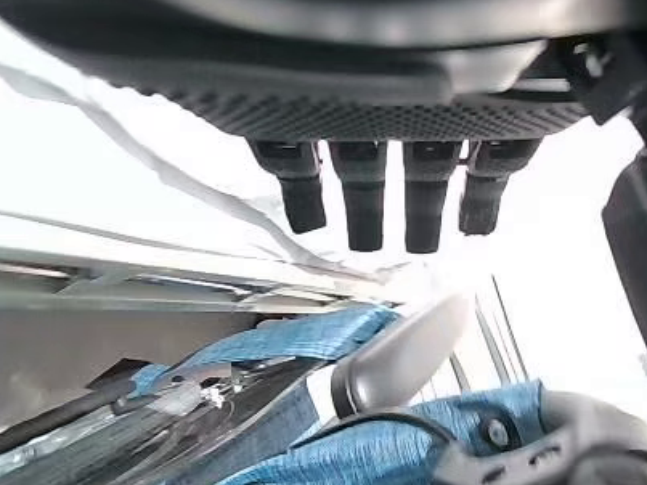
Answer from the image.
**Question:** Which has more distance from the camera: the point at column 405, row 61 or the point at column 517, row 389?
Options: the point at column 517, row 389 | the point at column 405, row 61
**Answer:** the point at column 517, row 389

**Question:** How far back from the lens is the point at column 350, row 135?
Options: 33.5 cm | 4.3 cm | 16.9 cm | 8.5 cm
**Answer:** 8.5 cm

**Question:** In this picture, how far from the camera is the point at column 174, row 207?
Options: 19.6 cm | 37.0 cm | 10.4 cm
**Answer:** 37.0 cm

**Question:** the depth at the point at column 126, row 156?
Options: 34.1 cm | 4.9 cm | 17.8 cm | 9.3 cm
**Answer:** 34.1 cm

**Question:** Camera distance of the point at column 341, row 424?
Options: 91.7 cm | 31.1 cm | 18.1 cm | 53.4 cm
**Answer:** 18.1 cm

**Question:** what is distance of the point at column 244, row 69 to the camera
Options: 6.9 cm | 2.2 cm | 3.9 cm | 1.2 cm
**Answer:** 6.9 cm

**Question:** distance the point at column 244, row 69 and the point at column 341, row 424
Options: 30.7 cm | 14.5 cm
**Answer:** 14.5 cm

